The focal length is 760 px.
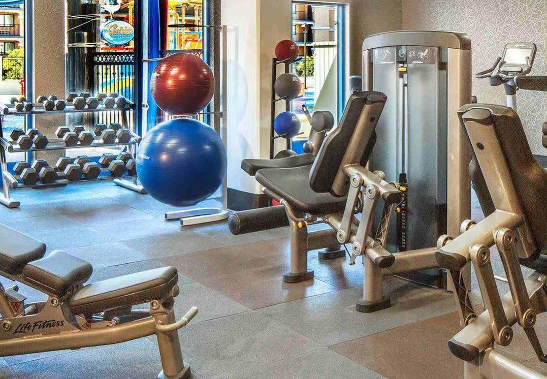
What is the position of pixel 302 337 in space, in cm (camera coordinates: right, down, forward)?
(12, 61, 313)

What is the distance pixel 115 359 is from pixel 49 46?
217 inches

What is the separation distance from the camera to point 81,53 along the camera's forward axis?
8.34 metres

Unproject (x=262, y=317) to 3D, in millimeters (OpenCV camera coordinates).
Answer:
(-50, 576, 3398)

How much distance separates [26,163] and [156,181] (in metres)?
1.96

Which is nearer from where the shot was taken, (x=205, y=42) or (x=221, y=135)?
(x=221, y=135)

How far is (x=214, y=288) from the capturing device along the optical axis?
12.8ft

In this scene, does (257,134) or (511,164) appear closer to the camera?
(511,164)

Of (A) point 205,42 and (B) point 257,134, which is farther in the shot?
(A) point 205,42

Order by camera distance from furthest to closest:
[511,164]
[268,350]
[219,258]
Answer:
[219,258], [268,350], [511,164]

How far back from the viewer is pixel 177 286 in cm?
272

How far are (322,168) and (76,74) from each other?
5.44 meters

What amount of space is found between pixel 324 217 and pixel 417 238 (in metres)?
0.49

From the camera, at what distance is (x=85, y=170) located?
265 inches

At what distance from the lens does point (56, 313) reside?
265cm

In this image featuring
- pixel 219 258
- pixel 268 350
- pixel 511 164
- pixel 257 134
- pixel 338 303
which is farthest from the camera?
pixel 257 134

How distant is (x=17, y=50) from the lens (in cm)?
817

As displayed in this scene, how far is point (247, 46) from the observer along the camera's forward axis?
609 centimetres

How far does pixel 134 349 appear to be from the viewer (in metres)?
3.00

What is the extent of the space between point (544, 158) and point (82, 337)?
23.6 feet

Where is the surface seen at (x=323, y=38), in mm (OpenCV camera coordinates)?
(657, -1982, 10149)

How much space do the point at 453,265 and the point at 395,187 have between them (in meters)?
1.41

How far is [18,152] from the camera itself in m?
7.27
